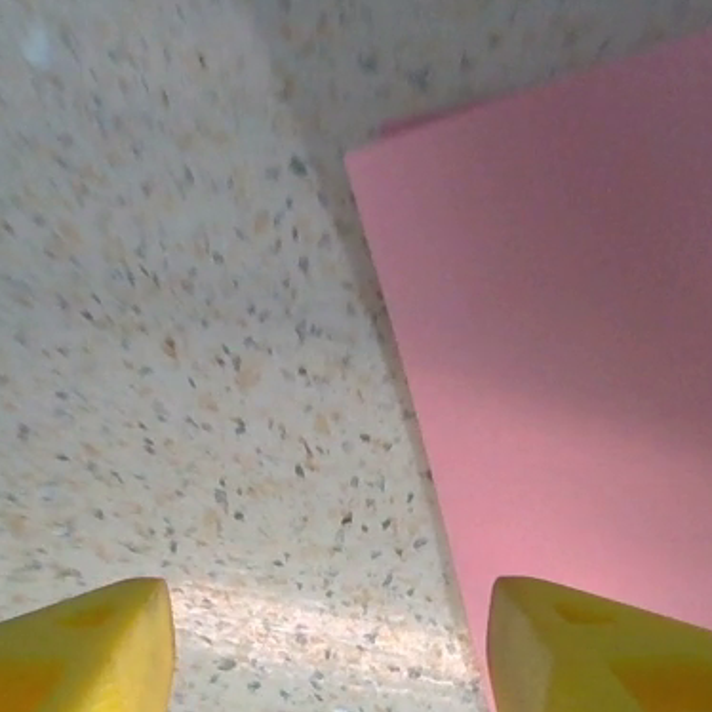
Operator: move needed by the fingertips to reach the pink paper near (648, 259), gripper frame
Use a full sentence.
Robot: The fingertips will meet the pink paper after a gripper-frame move of 65 mm to the right, 20 mm up and 74 mm forward.
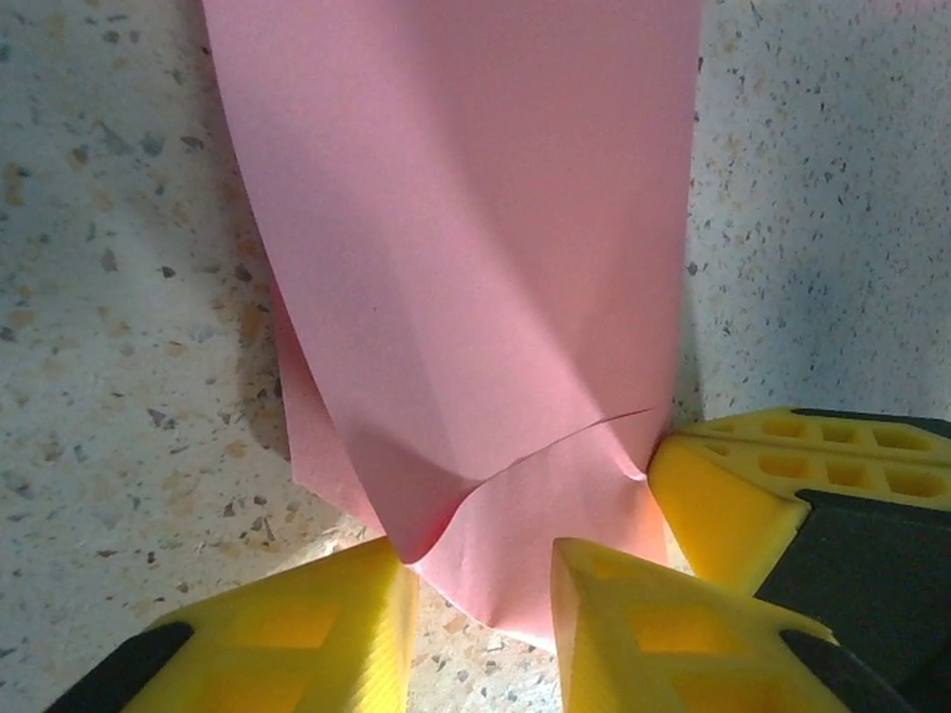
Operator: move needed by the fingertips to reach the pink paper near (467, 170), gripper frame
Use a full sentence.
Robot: The fingertips will meet the pink paper near (467, 170) after a gripper-frame move of 3 mm to the left, 55 mm up and 40 mm forward.
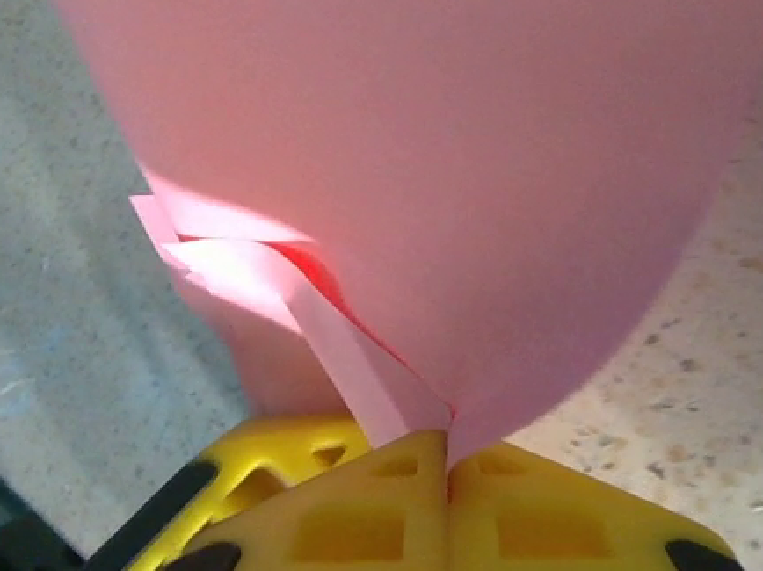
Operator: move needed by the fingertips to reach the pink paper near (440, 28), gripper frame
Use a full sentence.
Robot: The fingertips will meet the pink paper near (440, 28) after a gripper-frame move of 2 mm to the left, 47 mm up and 59 mm forward.
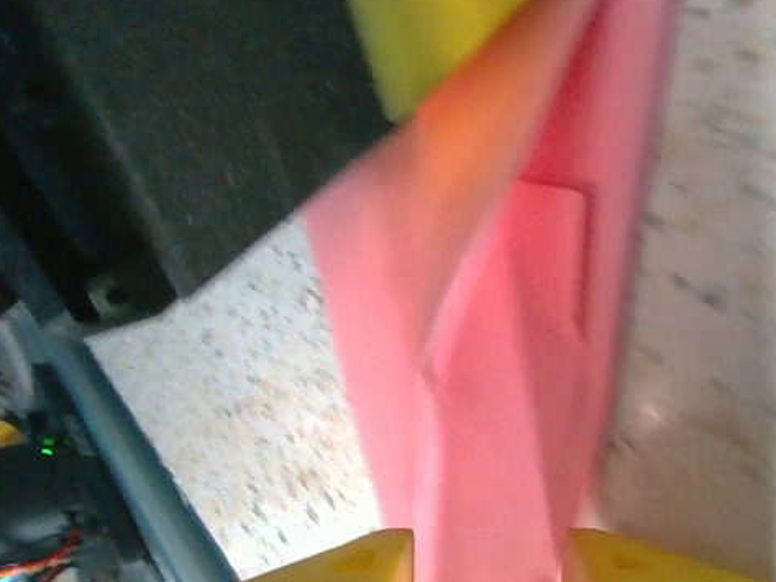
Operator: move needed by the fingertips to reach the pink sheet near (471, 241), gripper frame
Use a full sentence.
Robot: The fingertips will meet the pink sheet after a gripper-frame move of 3 mm to the left, 37 mm up and 33 mm forward.
